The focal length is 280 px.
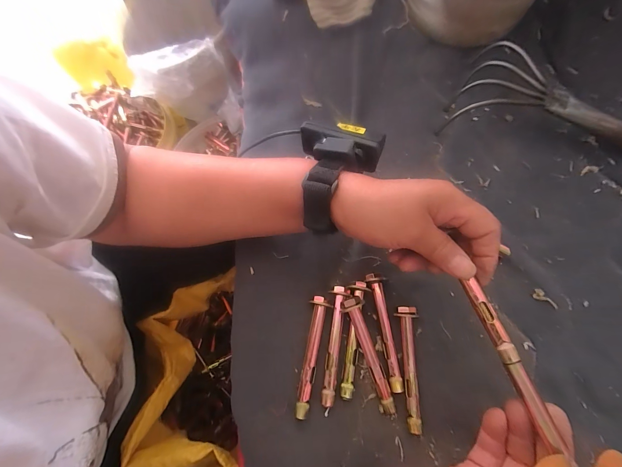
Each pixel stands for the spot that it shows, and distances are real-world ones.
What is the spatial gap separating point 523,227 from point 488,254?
139mm

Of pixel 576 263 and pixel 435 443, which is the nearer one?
pixel 435 443

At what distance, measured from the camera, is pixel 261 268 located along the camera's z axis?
29.7 centimetres

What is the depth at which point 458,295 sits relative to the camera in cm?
27.9

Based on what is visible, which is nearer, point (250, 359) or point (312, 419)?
point (312, 419)

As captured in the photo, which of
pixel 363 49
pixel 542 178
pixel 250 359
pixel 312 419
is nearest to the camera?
pixel 312 419

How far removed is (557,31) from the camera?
0.399 m

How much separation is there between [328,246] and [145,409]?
289 mm

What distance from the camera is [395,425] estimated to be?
0.251 metres

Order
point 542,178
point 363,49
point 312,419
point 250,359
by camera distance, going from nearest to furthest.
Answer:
point 312,419, point 250,359, point 542,178, point 363,49

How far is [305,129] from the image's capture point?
0.244 m

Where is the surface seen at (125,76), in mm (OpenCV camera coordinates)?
(-567, -478, 867)

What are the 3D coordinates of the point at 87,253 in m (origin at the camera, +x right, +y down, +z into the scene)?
(-0.264, 0.024, 0.335)

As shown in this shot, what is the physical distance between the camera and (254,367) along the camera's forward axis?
27.3 centimetres

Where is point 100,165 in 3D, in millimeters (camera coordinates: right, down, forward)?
(-172, -55, 232)

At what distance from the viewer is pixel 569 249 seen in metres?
0.297

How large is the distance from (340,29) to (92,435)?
499 mm

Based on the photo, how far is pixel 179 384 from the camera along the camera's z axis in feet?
1.226

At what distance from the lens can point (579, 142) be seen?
336mm

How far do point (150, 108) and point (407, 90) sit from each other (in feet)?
1.936

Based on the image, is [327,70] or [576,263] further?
[327,70]

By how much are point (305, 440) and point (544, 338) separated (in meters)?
0.239

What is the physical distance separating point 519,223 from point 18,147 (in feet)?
1.419
